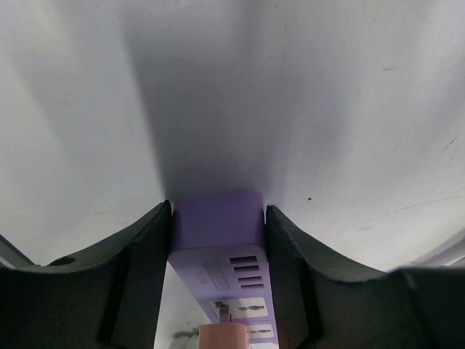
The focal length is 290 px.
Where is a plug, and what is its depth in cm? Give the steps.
Position in the image: (224, 337)
Edges: (202, 326), (245, 326)
Span in pixels = 245 − 202 = 43 px
True span ≈ 2.3 cm
Depth = focal length × true span ÷ span in pixels = 290 × 2.3 ÷ 43 = 15.5 cm
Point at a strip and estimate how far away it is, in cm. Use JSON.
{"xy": [218, 225], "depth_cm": 13.2}
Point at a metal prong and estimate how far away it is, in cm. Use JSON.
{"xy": [225, 313], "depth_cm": 16.7}
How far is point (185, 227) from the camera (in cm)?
13.4
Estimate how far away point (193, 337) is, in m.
0.29
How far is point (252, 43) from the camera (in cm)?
9.4
